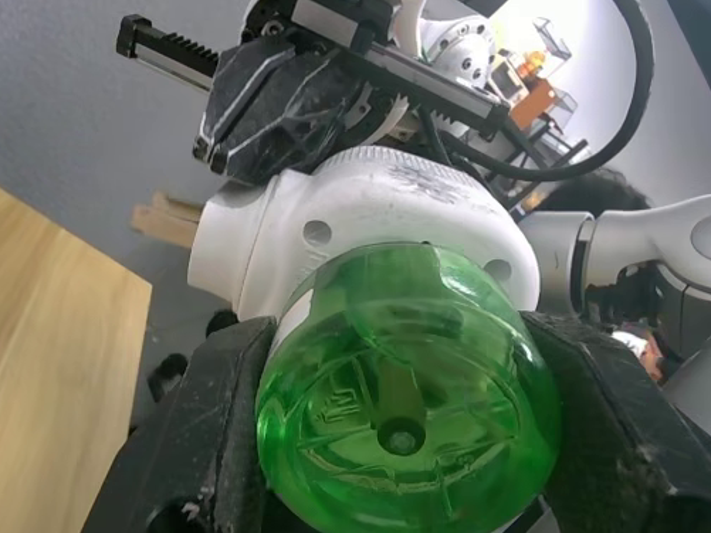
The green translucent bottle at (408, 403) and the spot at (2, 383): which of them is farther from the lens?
spot at (2, 383)
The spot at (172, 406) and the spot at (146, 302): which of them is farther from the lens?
spot at (146, 302)
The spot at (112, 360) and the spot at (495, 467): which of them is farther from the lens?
spot at (112, 360)
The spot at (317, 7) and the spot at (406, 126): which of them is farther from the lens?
spot at (406, 126)
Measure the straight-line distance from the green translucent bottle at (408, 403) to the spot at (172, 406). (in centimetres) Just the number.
3.1
